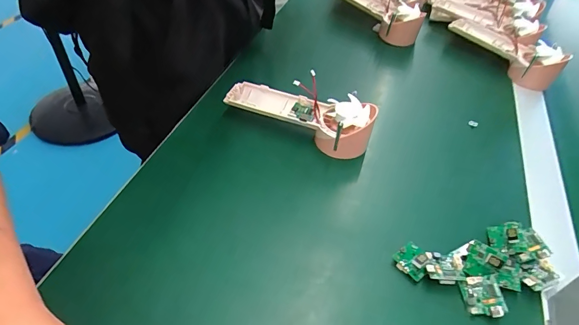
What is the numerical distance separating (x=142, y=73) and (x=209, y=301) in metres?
0.268

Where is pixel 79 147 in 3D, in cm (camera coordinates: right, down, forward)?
(-82.8, -5.7, 148.0)

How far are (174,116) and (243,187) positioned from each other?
127 millimetres

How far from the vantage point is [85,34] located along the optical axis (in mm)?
424

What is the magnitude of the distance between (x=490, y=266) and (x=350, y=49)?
497 mm

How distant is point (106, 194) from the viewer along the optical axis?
5.143 feet

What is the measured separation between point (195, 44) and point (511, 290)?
40.7 cm

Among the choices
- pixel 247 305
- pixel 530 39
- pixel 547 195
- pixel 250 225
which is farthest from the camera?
pixel 547 195

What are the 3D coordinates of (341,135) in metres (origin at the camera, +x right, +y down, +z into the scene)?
(0.056, -0.029, 0.407)

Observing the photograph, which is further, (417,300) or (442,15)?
(442,15)

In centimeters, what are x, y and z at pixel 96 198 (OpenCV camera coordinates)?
(-80.4, 15.2, 156.2)

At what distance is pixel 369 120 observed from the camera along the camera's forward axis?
0.417m

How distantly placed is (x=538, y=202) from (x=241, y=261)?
622 mm

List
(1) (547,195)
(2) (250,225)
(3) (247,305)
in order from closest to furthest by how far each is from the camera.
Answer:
(3) (247,305)
(2) (250,225)
(1) (547,195)

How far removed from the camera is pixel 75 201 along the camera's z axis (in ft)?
5.009

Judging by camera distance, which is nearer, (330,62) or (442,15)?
(442,15)

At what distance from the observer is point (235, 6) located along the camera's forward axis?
18.56 inches

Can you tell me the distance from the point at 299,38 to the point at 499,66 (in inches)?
15.36

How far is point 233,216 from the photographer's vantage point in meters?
0.385

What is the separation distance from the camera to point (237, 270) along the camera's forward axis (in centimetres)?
33.5

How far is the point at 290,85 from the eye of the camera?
553mm

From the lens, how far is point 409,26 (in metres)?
0.649

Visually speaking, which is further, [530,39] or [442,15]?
[442,15]
